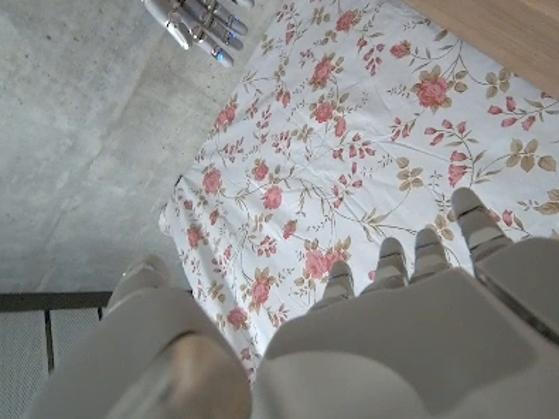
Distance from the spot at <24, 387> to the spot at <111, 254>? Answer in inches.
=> It's about 19.4 inches.
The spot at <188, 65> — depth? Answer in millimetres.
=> About 1006 millimetres from the camera.
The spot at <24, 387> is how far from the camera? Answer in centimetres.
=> Roughly 111.4 centimetres.
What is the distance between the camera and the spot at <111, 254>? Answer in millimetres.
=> Approximately 1398 millimetres.
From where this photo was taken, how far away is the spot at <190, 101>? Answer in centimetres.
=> Looks like 109.0 centimetres.
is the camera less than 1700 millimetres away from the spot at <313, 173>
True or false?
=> True.
